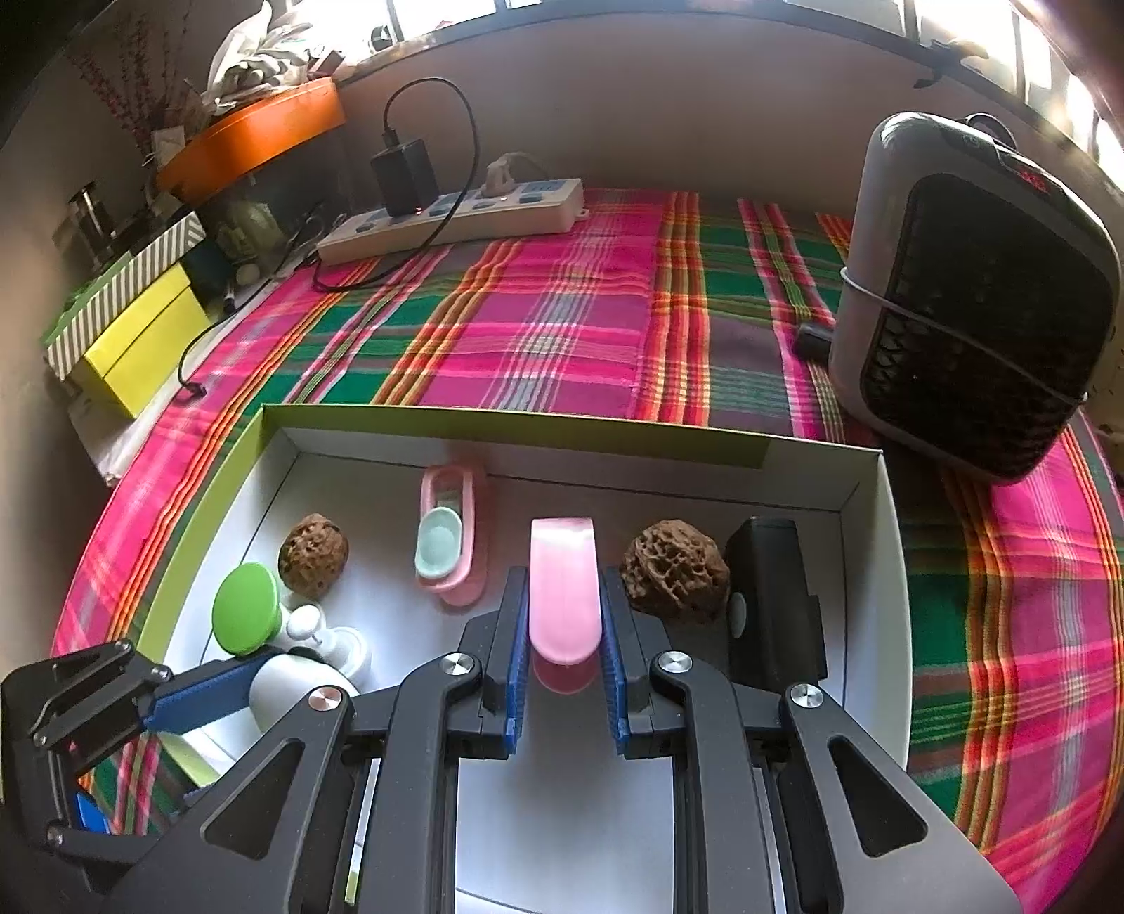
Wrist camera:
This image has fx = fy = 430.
Teleop here, how wide is the pink clip at (563, 614) so I can set the jaws? Answer: My estimate is 1.8 cm.
What's the range from the camera to the pink clip at (563, 614)? Answer: About 10.1 cm from the camera.
